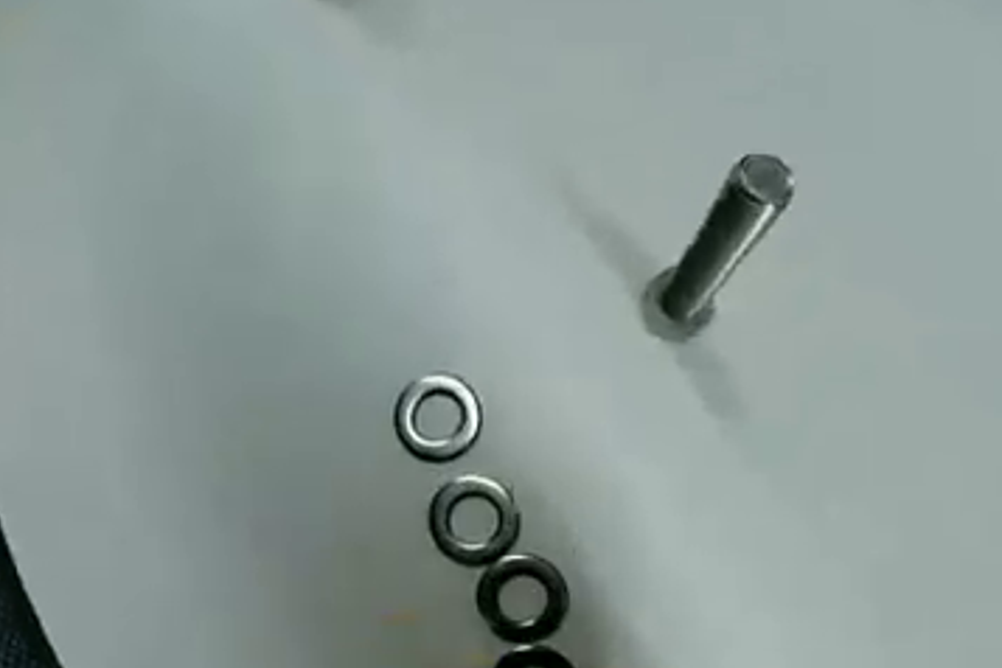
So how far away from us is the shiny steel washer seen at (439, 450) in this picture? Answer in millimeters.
127 mm
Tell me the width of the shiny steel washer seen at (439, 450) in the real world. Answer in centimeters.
1.9 cm
